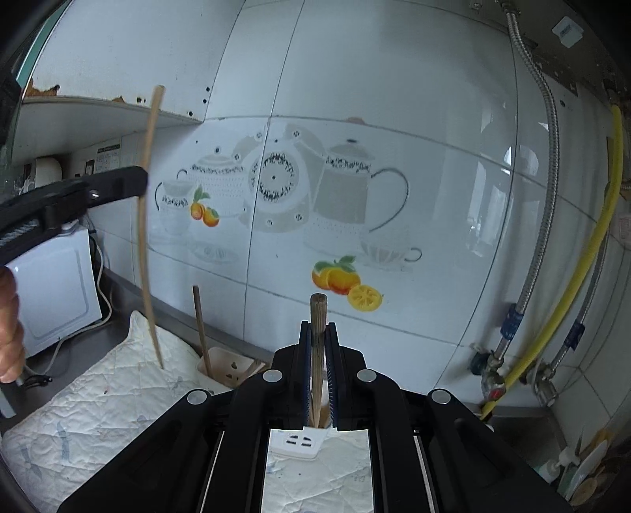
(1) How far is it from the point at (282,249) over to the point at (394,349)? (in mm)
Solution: About 214 millimetres, straight-line.
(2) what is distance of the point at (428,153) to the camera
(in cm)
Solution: Close to 24.3 centimetres.
